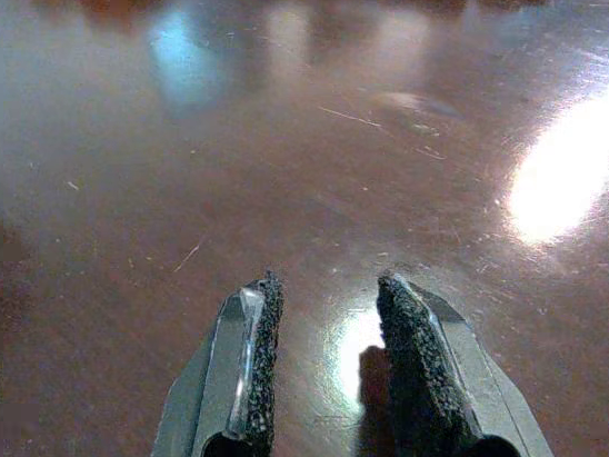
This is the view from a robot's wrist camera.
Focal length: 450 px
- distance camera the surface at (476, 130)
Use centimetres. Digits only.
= 19.0
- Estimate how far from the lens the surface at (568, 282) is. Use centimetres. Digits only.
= 12.7
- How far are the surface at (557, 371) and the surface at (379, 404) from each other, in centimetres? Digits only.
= 4.3
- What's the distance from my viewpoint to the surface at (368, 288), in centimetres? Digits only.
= 12.7
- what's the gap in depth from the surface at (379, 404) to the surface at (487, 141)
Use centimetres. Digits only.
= 8.2
